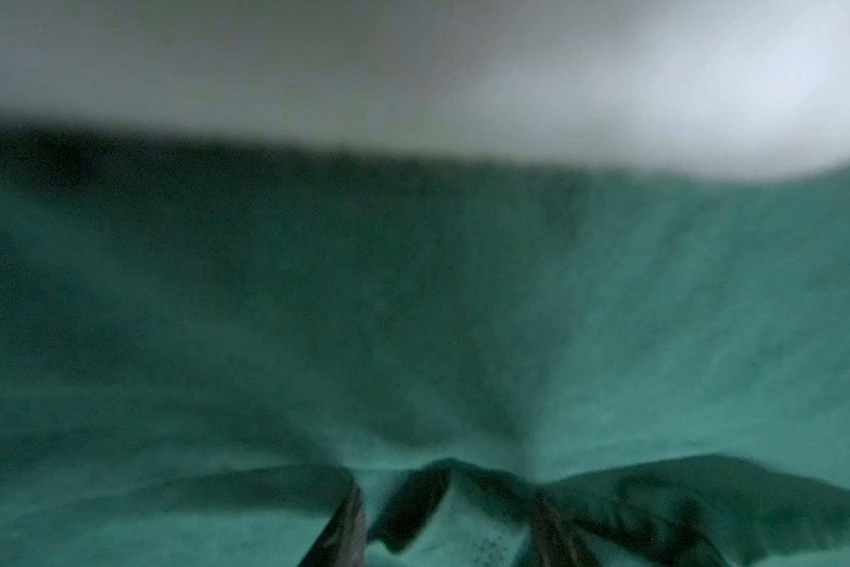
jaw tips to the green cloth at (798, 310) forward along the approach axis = 17 mm
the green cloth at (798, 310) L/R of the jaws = right
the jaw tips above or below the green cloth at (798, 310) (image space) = below
